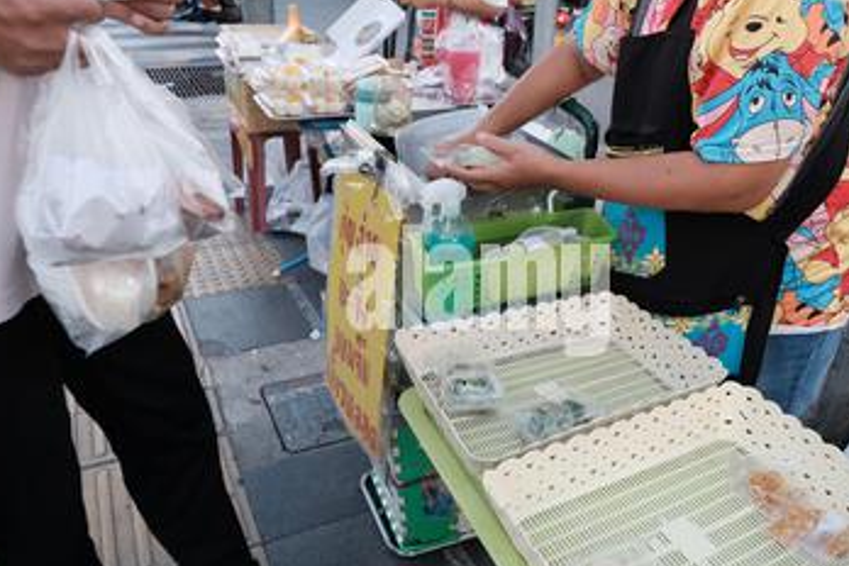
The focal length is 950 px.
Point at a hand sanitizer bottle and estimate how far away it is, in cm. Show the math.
Location: (447, 223)
Edges: (440, 181), (452, 259)
Apparent size = √((452 − 440)² + (259 − 181)²) = 79 px
Physical size ≈ 11.1 cm
Depth = focal length × physical size ÷ apparent size = 950 × 11.1 ÷ 79 = 133.5 cm
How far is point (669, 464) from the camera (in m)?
1.146
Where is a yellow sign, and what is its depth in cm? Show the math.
Location: (362, 306)
Edges: (364, 176), (364, 450)
Apparent size = 450 − 176 = 274 px
Physical size ≈ 44.8 cm
Depth = focal length × physical size ÷ apparent size = 950 × 44.8 ÷ 274 = 155.3 cm
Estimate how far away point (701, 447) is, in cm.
116.7
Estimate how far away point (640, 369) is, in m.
1.290
